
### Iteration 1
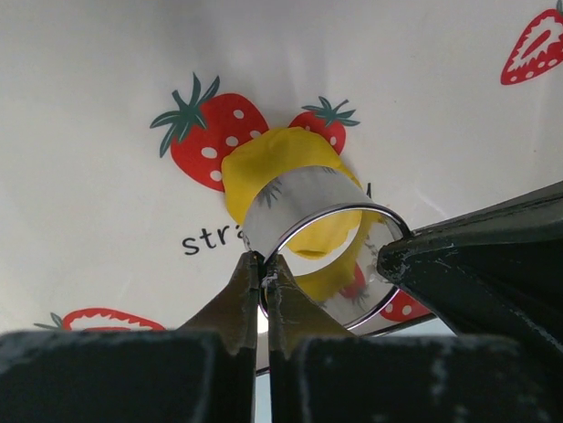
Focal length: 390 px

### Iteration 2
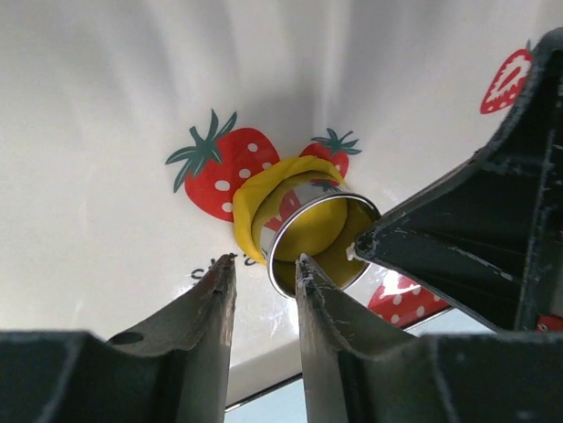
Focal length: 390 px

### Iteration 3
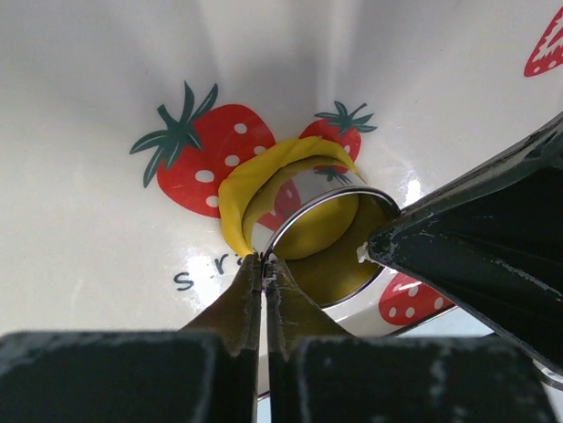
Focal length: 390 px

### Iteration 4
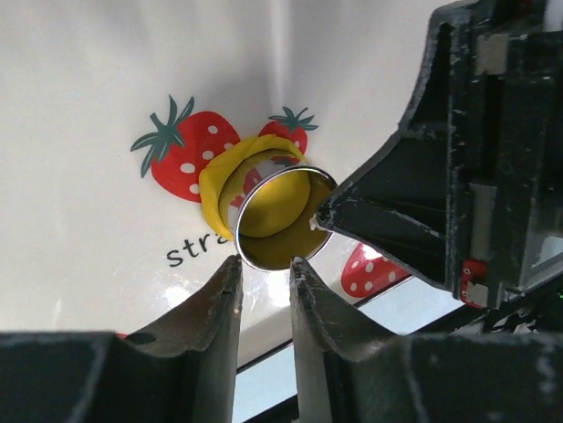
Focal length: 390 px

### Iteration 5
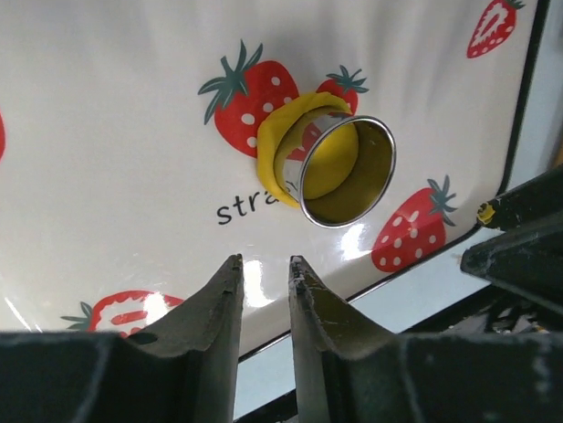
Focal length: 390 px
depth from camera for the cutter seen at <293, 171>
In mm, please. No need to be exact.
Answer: 198
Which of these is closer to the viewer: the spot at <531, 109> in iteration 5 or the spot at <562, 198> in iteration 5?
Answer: spot at <562, 198> in iteration 5
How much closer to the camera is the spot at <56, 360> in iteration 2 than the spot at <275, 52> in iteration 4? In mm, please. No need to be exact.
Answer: 157
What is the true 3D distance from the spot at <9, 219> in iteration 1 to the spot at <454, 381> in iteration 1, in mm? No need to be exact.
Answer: 204
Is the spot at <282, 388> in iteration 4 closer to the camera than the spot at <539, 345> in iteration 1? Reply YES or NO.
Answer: NO
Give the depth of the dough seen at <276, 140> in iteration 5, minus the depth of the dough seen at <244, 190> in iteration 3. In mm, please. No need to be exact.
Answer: 47
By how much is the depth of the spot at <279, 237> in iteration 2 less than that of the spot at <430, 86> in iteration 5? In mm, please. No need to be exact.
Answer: 76
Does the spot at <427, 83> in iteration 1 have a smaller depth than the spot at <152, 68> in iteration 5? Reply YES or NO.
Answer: NO
